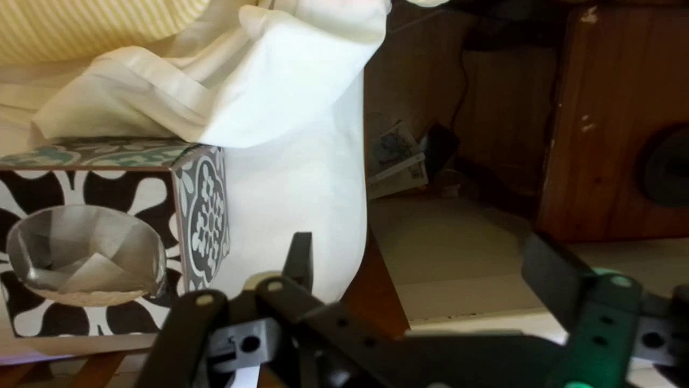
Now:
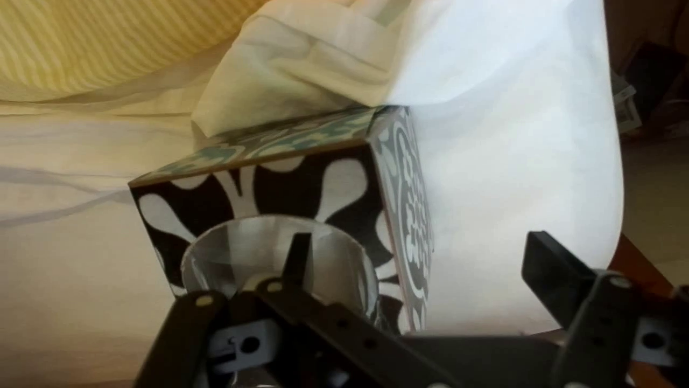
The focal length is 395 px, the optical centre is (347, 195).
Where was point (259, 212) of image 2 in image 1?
[85, 203]
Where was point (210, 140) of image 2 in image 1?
[47, 140]
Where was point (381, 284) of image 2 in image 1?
[168, 261]
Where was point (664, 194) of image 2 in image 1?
[428, 236]
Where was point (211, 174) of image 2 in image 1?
[50, 171]
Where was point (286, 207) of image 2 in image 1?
[106, 202]
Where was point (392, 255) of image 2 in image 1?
[177, 242]
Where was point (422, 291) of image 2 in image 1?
[203, 272]
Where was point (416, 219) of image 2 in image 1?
[209, 224]
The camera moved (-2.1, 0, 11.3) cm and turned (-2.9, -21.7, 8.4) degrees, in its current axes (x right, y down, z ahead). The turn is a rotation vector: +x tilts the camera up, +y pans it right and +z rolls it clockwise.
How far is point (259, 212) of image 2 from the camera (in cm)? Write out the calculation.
Match in image 1: (85, 203)
Lens distortion: small
With the camera's turn undone = (85, 203) rotated by (2.9, 21.7, -8.4) degrees = (266, 206)
Shift in x = 266 - 259 = 7 px, too small to triangulate
Depth: about 16.1 cm
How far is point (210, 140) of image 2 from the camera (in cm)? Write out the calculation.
Match in image 1: (47, 140)
Lens distortion: small
With the camera's turn undone = (47, 140) rotated by (2.9, 21.7, -8.4) degrees = (231, 158)
Shift in x = 231 - 210 = 21 px
Pixels from centre = 231 - 347 = -116 px
Depth = (focal length * move right - pixels from centre * move ahead) / shift = (395 * (-2.1) - (-116) * 11.3) / 21 = (-829.5 - (-1310.8)) / 21 = 481.3 / 21 = 22.9 cm
